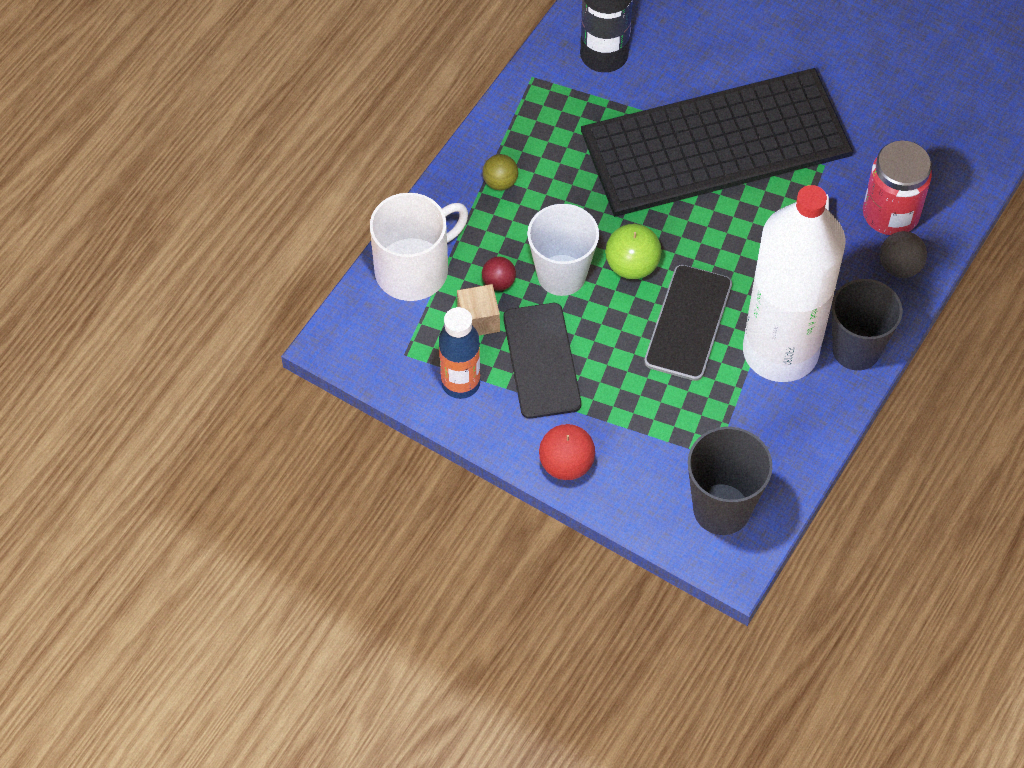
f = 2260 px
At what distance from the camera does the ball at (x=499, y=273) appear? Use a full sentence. The estimated depth of the ball at (x=499, y=273) from the camera is 2.60 m.
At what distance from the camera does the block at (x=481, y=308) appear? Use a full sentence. The estimated depth of the block at (x=481, y=308) from the camera is 2.57 m.
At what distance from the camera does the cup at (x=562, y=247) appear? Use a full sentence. The estimated depth of the cup at (x=562, y=247) from the camera is 2.64 m.
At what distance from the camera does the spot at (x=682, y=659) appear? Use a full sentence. The estimated depth of the spot at (x=682, y=659) from the camera is 3.24 m.
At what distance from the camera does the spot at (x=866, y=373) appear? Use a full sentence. The estimated depth of the spot at (x=866, y=373) from the camera is 2.57 m.
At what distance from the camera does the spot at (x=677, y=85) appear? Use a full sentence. The estimated depth of the spot at (x=677, y=85) from the camera is 2.77 m.
